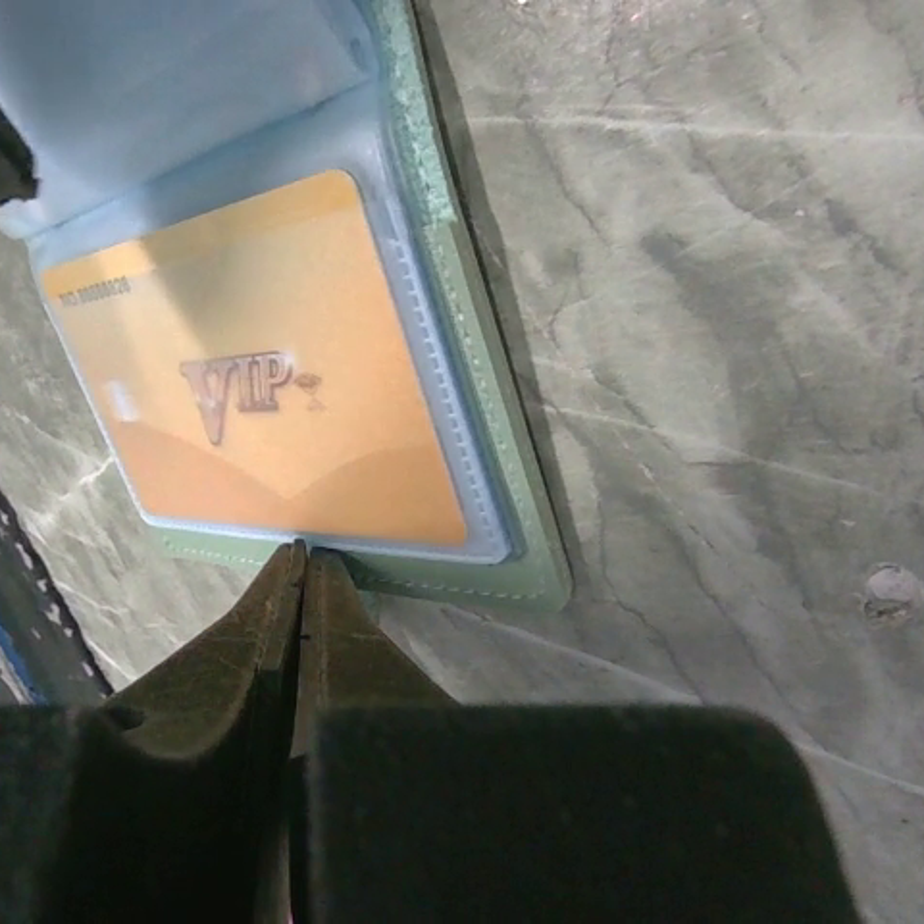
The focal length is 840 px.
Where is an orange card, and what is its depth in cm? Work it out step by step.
Location: (226, 318)
Edges: (193, 218), (295, 531)
Size in pixels = √((295 − 193)² + (531 − 218)²) = 329 px
Actual size ≈ 5.4 cm
Distance from the camera = focal length × actual size ÷ size in pixels = 840 × 5.4 ÷ 329 = 13.8 cm
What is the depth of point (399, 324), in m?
0.111
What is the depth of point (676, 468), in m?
0.101
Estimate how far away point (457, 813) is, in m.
0.030
